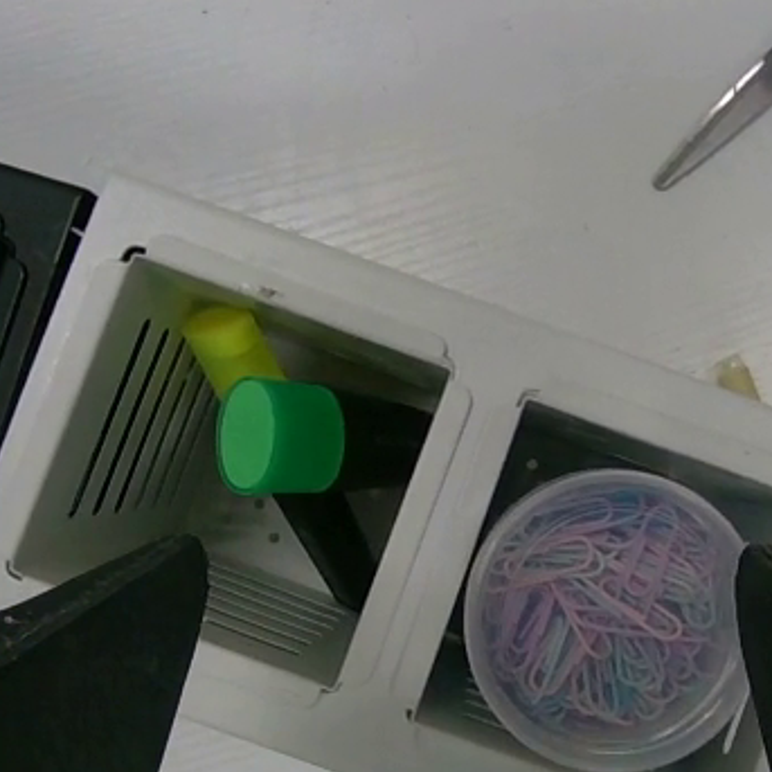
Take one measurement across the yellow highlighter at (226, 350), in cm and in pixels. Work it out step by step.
True size ≈ 1.7 cm
Edges: (201, 364), (259, 333)
Apparent size = √((259 - 201)² + (364 - 333)²) = 66 px
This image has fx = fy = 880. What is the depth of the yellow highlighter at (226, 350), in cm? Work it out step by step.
Depth = focal length × true size / apparent size = 880 × 1.7 / 66 = 22.7 cm
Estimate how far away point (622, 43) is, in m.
0.325
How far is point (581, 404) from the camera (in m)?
0.188
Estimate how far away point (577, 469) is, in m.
0.202
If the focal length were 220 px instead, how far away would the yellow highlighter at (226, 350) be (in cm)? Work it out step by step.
Depth = focal length × true size / apparent size = 220 × 1.7 / 66 = 5.7 cm
